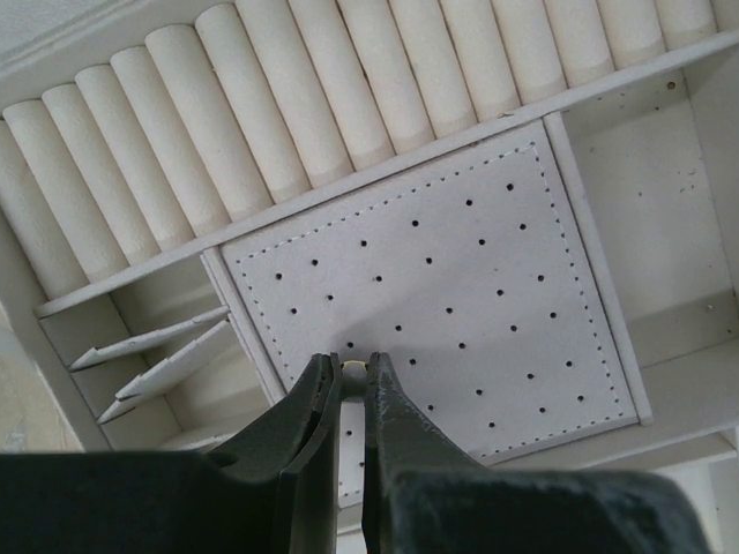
Prompt: Work out how much farther pixel <266, 178> lies from the camera than the tiny gold stud at pixel <351, 366> does.
Response: 2.5 cm

Prompt: Work out how much farther pixel <31, 89> lies from the camera than pixel <586, 87> does.
Response: 2.1 cm

Prompt: Is pixel <305, 253> more than 30 cm from where the picture was taken? (yes/no)
Response: no

Prompt: How far is pixel <508, 308> from me, looking through this camera?
Response: 14.7 cm

Prompt: Can you measure pixel <305, 253> to the tiny gold stud at pixel <351, 366>?
Response: 4.0 cm

Prompt: Can you tell how far pixel <625, 382> is from the camera?
Response: 14.7 cm

